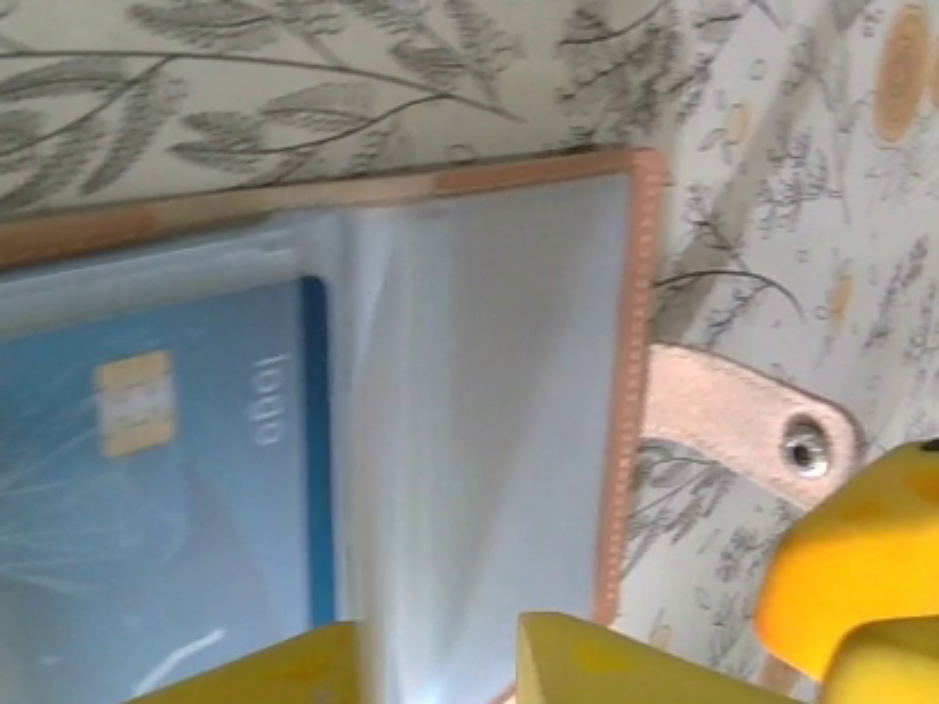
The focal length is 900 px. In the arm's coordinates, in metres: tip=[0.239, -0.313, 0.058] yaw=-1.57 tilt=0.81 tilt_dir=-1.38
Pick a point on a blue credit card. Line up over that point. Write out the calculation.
Blue credit card: pixel (100, 514)
Where the gripper would land: (266, 546)
Gap right in the image ≈ -0.021 m
Gap up in the image ≈ 0.013 m
Image right, in the arm's axes = (cos(yaw), sin(yaw)) = (cos(-1.57), sin(-1.57)) = (0.001, -1.000)
Image up, in the arm's axes = (-sin(yaw), cos(yaw)) = (1.000, 0.001)
Move = gap right × image right + gap up × image up = -0.021 × (0.001, -1.000) + 0.013 × (1.000, 0.001) = (0.013, 0.021) m
New position = tip + move = (0.239, -0.313) + (0.013, 0.021) = (0.252, -0.292) m
Length of the move = √(0.013² + 0.021²) = 0.025 m
Lined up to begin with (within 0.02 m)? 0.025 ≥ 0.02, so no
